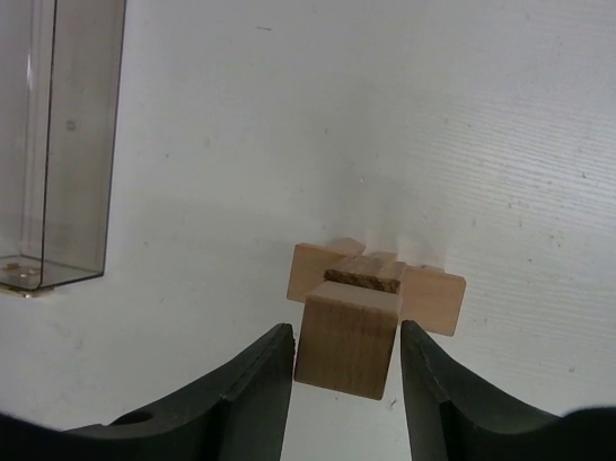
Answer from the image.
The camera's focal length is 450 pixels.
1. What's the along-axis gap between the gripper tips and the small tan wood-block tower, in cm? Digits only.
1.0
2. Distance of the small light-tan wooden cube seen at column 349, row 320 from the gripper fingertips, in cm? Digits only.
1.1
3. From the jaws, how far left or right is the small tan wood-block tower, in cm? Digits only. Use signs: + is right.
0.3
